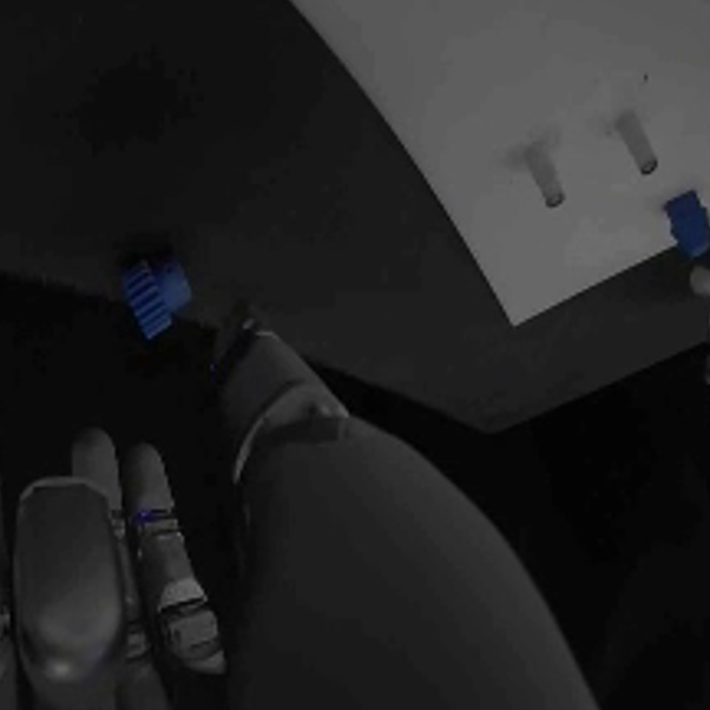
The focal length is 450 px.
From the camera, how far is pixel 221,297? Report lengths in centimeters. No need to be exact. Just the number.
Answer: 19
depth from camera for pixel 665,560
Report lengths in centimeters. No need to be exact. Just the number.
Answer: 72
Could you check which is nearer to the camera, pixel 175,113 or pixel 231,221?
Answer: pixel 175,113
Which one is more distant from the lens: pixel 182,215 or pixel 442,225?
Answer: pixel 442,225
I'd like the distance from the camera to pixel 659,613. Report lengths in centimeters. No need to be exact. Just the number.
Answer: 68
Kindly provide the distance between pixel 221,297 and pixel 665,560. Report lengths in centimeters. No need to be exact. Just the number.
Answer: 90
